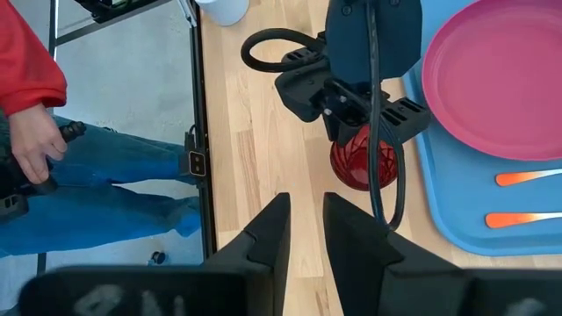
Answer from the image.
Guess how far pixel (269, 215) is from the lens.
8.2 centimetres.

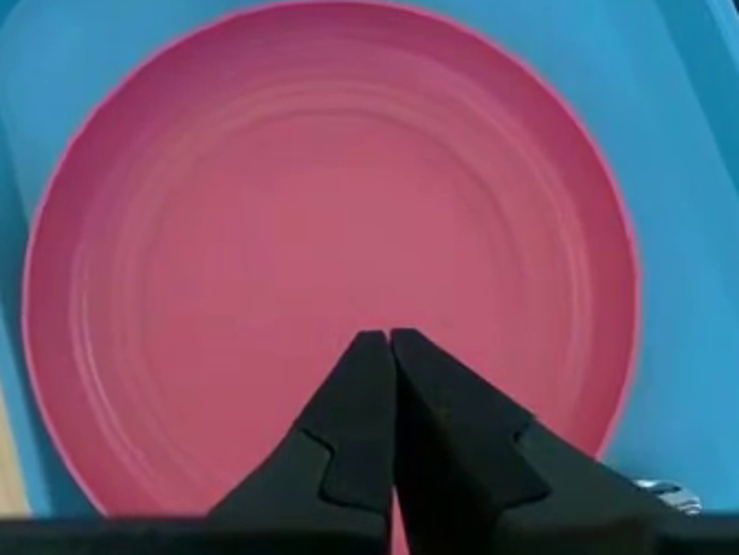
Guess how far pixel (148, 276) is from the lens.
30.6 centimetres.

